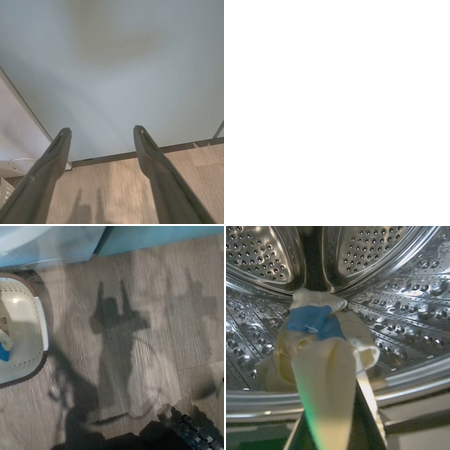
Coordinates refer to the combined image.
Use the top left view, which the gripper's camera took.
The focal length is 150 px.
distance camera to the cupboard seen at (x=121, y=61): 23 centimetres
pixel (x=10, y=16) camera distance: 17 centimetres
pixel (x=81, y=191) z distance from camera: 46 centimetres
